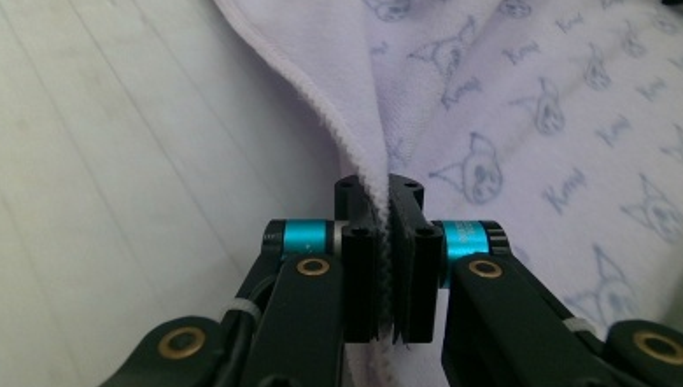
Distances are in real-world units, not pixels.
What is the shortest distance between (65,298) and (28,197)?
30mm

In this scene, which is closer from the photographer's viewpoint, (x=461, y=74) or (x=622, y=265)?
(x=622, y=265)

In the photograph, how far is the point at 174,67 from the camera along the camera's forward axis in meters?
0.132

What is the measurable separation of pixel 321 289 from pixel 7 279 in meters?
0.077

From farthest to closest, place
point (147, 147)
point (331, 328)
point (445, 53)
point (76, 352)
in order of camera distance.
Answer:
point (445, 53) → point (147, 147) → point (76, 352) → point (331, 328)

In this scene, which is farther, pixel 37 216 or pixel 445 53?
pixel 445 53

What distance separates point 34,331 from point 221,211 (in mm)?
49

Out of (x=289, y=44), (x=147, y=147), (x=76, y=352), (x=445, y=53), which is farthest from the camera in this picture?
(x=445, y=53)

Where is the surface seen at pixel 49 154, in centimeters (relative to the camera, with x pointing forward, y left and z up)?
(10.4, 8.1, 1.1)

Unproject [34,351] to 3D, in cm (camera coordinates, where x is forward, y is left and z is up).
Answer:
(8.1, 6.6, -3.4)

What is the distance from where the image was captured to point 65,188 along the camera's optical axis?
0.100 meters

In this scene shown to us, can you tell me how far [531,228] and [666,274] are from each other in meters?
0.061

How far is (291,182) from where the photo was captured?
0.120 m

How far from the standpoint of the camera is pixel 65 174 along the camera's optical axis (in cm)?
10.2

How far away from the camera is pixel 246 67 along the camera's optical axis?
138mm

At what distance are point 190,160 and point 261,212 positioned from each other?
2.7 centimetres

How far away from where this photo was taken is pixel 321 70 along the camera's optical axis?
4.94 inches

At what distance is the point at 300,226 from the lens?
8.3 cm

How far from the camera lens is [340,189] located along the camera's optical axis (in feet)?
0.303

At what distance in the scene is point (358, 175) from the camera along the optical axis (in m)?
0.098

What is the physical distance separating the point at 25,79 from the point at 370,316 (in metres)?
0.124

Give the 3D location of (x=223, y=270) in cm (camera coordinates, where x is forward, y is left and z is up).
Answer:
(10.0, 3.1, -2.0)

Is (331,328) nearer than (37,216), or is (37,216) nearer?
(331,328)
